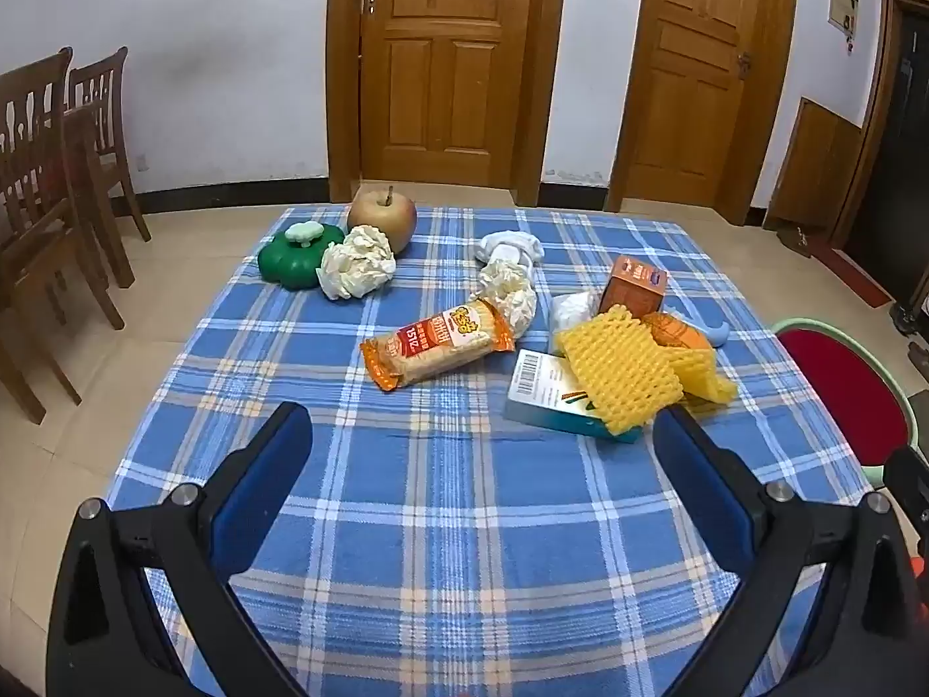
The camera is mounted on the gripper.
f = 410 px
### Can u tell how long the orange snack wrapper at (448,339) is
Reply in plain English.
Around 10.3 centimetres, longest side.

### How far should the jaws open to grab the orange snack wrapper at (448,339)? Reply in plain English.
Looks like 3.9 centimetres.

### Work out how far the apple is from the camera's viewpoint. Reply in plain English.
37.5 centimetres or so.

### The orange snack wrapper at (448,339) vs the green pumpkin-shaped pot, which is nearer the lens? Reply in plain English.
The orange snack wrapper is closest.

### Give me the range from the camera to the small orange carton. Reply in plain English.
Depth: 31.6 centimetres.

